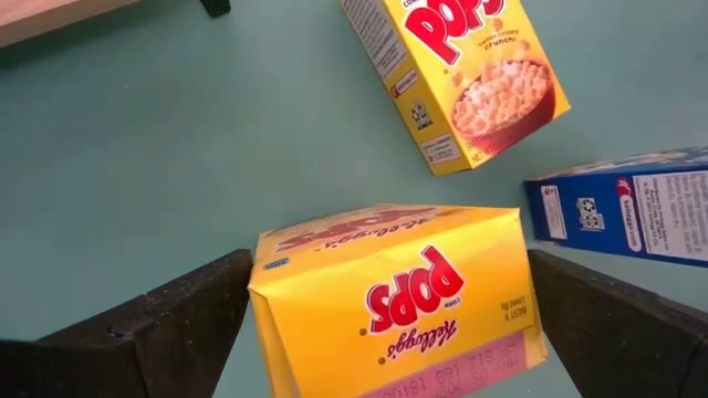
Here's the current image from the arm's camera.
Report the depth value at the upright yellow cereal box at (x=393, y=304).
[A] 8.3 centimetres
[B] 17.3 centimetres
A

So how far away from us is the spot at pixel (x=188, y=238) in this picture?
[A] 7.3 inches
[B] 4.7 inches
A

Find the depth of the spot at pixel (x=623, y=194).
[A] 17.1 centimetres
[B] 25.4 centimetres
A

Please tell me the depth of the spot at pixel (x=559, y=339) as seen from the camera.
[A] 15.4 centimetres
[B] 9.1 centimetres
B

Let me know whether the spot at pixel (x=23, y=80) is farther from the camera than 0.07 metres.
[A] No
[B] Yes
B

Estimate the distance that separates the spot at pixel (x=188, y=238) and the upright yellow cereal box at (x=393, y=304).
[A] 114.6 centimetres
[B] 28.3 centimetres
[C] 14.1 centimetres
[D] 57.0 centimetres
C

